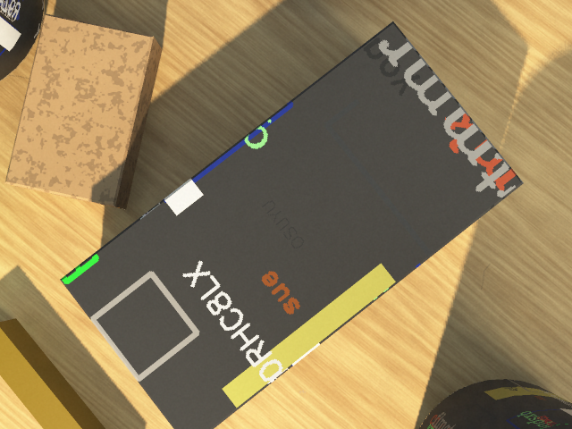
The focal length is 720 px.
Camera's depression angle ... 87°
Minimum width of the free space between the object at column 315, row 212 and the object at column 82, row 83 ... 0.014 meters
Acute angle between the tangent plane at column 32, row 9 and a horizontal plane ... 90°
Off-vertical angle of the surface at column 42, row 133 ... 90°
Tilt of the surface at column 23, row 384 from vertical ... 90°
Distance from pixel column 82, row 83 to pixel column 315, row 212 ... 0.103 meters
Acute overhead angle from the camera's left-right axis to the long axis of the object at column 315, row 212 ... 38°
